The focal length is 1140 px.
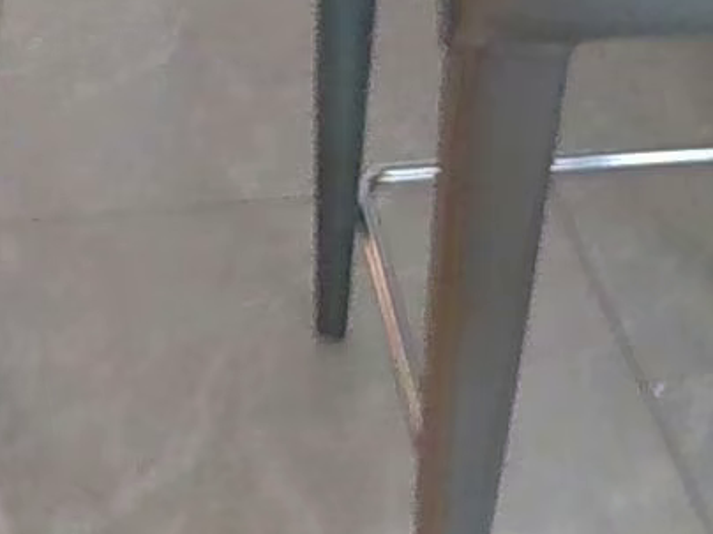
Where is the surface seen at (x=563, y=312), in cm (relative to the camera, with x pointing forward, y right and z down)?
(105.1, 18.6, 4.2)

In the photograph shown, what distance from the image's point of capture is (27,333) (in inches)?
39.80

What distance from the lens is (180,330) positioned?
3.348 feet

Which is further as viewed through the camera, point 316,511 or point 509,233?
point 316,511

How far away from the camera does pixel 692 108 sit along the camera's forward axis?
1301 mm

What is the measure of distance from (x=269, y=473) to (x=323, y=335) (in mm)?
159

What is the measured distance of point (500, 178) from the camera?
0.434m

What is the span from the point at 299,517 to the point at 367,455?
82mm

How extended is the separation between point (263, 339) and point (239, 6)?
59.5cm

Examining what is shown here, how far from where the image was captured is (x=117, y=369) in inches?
38.63

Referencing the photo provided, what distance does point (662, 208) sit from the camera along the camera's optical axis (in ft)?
3.812

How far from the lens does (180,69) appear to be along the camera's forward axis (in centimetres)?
133.7

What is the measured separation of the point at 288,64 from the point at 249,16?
11.7 cm

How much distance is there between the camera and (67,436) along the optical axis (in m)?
0.925

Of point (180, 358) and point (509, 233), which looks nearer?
point (509, 233)

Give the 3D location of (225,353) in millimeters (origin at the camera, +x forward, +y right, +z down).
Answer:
(1000, -118, 77)

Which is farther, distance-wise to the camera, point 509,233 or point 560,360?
point 560,360

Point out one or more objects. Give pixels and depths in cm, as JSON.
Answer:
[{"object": "tiled floor", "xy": [180, 485], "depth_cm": 89.2}]
